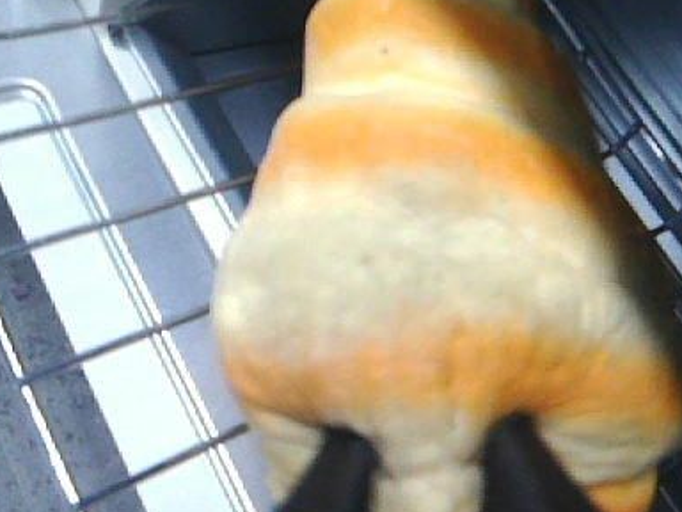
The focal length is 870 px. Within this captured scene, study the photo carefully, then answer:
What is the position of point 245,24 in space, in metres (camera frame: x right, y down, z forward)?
(-0.026, -0.064, 0.246)

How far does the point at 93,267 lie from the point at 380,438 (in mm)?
110

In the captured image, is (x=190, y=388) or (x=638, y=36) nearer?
(x=190, y=388)

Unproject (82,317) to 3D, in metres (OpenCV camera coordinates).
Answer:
(-0.056, 0.013, 0.198)

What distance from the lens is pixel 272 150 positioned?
14.5 cm

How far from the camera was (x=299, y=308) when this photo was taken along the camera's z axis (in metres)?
0.121

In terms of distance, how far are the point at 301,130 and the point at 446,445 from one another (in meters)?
0.055

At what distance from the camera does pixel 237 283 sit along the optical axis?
0.419 ft

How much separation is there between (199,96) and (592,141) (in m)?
0.113

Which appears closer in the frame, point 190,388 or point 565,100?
point 565,100

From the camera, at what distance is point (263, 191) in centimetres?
14.1

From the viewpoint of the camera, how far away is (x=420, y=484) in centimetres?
11.6

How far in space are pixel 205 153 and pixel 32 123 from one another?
41 mm

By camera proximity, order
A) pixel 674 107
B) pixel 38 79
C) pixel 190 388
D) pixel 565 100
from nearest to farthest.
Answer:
pixel 565 100
pixel 190 388
pixel 38 79
pixel 674 107

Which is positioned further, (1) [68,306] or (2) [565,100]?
(1) [68,306]

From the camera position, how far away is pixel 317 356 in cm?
11.8

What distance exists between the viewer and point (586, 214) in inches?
5.34

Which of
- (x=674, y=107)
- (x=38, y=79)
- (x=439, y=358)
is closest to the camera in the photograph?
(x=439, y=358)

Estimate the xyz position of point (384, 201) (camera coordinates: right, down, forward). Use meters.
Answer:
(0.006, -0.008, 0.126)

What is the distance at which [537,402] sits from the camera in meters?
0.119

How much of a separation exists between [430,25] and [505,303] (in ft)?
0.186

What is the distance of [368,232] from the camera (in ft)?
0.405
